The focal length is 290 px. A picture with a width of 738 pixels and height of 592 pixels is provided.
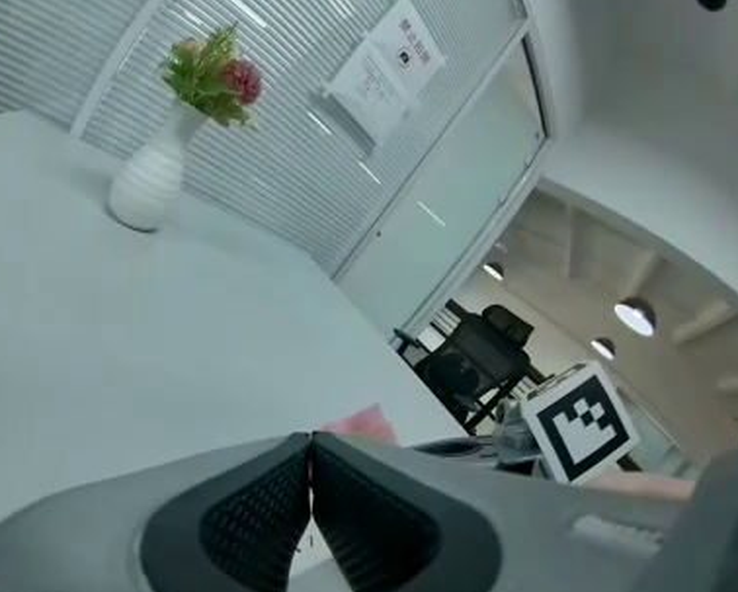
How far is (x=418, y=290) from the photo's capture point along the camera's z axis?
2.048m

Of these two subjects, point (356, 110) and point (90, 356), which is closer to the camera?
point (90, 356)

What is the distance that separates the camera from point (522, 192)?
2.108 metres

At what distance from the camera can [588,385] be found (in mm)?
178

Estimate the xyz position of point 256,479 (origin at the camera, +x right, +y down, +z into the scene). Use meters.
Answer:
(-0.029, 0.051, 0.069)

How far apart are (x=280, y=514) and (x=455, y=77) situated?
158.0 cm

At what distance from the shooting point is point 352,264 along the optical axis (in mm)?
1443

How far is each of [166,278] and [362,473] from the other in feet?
1.201

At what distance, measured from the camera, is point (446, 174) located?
159.9 centimetres

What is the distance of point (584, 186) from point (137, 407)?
9.004ft

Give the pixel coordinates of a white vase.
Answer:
(143, 188)

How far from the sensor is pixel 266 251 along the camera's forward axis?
773 mm

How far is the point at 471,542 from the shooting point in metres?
0.049

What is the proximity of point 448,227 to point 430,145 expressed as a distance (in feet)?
2.146

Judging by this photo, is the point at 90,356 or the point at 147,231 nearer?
the point at 90,356

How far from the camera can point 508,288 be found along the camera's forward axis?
4.852 meters

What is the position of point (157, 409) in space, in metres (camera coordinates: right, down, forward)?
(-0.154, 0.087, 0.176)

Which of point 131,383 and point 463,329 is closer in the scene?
point 131,383
